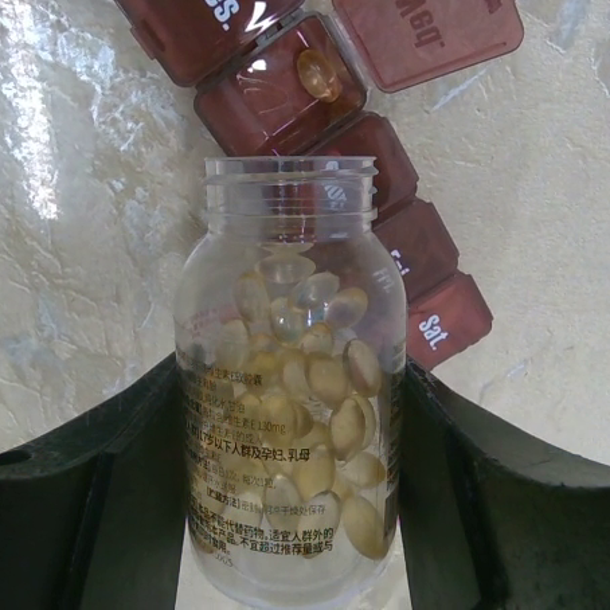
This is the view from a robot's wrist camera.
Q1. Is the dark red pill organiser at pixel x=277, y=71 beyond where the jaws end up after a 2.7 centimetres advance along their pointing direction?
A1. yes

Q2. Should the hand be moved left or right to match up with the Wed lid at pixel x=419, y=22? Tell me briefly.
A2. To center on the Wed lid at pixel x=419, y=22, the arm must translate right.

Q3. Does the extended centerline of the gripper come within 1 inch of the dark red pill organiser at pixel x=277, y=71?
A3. no

